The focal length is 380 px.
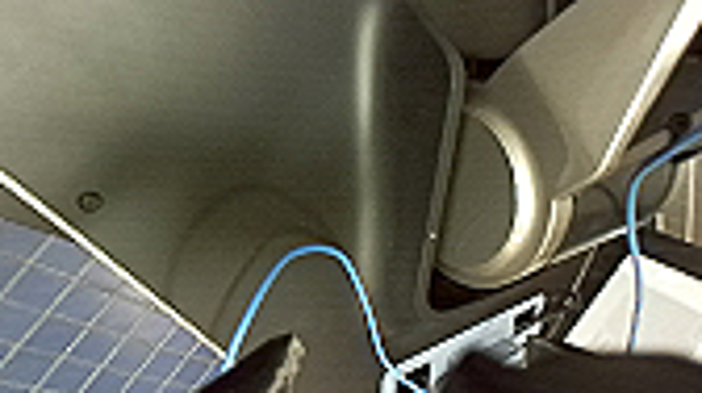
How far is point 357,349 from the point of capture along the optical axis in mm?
272

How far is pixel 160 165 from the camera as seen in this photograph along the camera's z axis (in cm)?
17.1

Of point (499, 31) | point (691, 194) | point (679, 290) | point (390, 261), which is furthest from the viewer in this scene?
point (691, 194)

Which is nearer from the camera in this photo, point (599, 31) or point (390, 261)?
point (599, 31)

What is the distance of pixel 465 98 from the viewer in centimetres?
20.9

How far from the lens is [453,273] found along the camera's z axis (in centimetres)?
24.1

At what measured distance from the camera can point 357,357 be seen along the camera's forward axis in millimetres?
275

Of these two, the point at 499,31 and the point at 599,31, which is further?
the point at 499,31

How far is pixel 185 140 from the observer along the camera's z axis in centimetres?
17.4

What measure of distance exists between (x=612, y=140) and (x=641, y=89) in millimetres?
22

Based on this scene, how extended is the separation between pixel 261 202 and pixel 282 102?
0.05 metres

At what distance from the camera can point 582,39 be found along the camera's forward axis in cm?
16.8

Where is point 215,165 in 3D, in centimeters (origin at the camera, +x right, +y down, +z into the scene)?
(-6.4, -2.0, 18.4)

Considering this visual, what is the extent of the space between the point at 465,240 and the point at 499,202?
35mm

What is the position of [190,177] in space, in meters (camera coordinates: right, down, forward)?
(-0.075, -0.014, 0.179)

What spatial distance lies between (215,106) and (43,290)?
431mm

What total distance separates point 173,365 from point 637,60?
2.160 feet

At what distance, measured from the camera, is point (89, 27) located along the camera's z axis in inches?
5.75

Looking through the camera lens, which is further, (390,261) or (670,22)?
(390,261)

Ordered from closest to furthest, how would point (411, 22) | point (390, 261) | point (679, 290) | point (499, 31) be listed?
point (411, 22) < point (390, 261) < point (499, 31) < point (679, 290)

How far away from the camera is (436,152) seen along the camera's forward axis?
0.21 meters

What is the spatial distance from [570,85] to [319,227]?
14.8 centimetres

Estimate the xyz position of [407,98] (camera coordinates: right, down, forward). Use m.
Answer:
(0.034, -0.061, 0.209)
